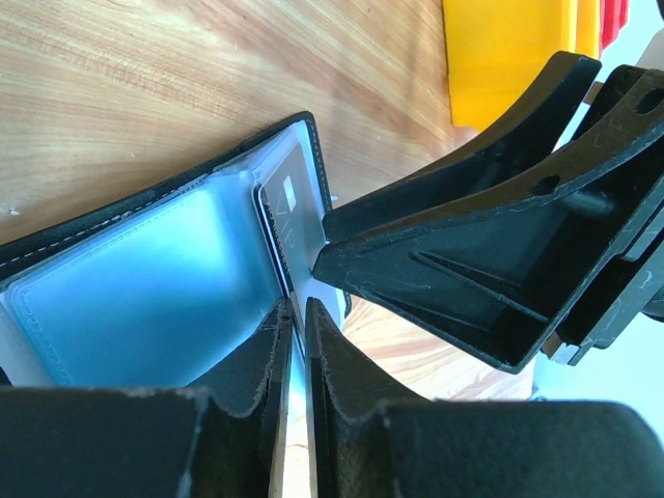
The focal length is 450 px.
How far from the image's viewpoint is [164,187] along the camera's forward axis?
0.452ft

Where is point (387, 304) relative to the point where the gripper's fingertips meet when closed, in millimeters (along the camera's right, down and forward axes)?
(31, 1, 14)

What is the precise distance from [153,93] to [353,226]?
0.096 meters

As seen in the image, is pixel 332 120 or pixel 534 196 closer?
pixel 534 196

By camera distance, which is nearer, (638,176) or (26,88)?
(26,88)

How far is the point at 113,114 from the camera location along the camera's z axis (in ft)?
0.409

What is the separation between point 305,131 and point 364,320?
0.116 m

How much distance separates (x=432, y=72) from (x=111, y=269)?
26.1 centimetres

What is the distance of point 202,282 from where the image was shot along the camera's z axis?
0.415 feet

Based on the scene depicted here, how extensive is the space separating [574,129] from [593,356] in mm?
627

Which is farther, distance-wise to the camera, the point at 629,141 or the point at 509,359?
the point at 509,359

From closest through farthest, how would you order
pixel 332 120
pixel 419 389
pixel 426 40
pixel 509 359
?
pixel 509 359 → pixel 332 120 → pixel 426 40 → pixel 419 389

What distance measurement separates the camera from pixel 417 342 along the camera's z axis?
32.0 centimetres

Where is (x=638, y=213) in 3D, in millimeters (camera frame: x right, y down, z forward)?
(85, -10, 130)

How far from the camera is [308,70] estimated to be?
196mm

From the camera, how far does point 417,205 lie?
19.1cm

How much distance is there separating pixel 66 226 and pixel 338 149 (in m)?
0.135

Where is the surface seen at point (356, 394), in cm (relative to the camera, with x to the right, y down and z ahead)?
(0.4, 2.4, 7.4)

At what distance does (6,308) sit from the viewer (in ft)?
0.282

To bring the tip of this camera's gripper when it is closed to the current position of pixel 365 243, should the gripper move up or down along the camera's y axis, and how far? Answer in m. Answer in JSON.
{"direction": "up", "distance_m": 0.021}

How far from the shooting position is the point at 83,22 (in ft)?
0.380

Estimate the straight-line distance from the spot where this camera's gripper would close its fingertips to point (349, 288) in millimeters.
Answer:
23

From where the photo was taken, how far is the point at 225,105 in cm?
15.9

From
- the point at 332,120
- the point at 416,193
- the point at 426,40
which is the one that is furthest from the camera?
the point at 426,40

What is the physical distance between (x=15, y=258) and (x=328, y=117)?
146 millimetres

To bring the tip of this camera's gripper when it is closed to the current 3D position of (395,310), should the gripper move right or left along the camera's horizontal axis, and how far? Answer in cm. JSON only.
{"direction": "right", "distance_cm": 3.4}

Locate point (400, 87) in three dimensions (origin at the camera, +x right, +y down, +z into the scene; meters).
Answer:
(0.040, -0.095, 0.267)
